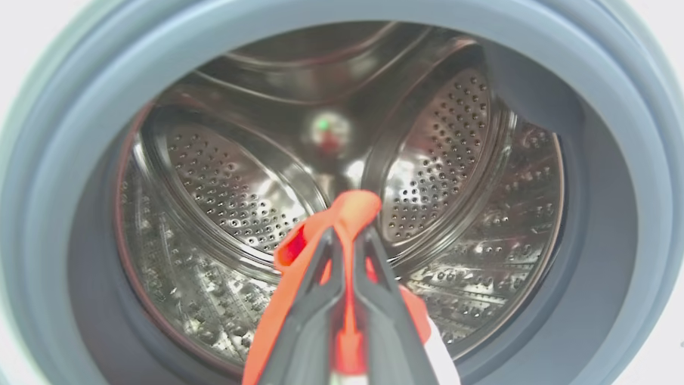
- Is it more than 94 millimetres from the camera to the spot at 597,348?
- yep
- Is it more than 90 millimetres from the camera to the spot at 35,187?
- yep
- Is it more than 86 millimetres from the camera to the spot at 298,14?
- yep
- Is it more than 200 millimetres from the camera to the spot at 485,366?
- yep
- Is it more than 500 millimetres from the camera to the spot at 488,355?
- nope
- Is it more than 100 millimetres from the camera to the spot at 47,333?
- yep
